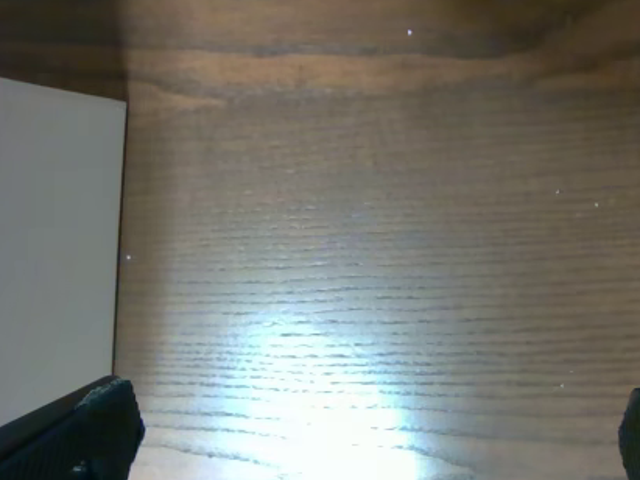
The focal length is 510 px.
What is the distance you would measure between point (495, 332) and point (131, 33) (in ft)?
0.710

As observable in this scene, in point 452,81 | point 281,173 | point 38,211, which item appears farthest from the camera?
point 281,173

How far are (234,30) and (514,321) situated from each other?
0.182m

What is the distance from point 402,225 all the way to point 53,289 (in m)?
0.145

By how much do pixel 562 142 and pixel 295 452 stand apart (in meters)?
0.194

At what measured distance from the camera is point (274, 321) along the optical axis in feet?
0.808

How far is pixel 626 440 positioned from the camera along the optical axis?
0.288 feet

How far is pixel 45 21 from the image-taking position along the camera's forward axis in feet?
0.812

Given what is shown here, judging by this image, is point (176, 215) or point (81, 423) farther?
point (176, 215)

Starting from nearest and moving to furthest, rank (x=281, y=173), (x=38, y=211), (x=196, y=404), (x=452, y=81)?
(x=38, y=211) < (x=452, y=81) < (x=281, y=173) < (x=196, y=404)

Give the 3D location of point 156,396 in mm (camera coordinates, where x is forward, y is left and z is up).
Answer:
(265, 82, -79)

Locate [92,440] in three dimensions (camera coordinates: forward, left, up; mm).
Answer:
(86, 37, -33)

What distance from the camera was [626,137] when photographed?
20.2cm

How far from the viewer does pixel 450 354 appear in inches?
9.11

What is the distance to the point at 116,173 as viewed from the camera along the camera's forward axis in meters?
0.245

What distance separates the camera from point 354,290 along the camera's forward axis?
236 mm

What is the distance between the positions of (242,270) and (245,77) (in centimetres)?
8.9

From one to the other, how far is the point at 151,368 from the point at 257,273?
7.5 centimetres

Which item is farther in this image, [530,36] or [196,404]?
[196,404]

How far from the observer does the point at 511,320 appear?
22.3cm

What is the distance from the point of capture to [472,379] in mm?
231

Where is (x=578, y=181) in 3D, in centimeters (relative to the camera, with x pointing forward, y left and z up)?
(20.9, -11.2, 2.5)

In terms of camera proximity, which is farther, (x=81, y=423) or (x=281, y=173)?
(x=281, y=173)
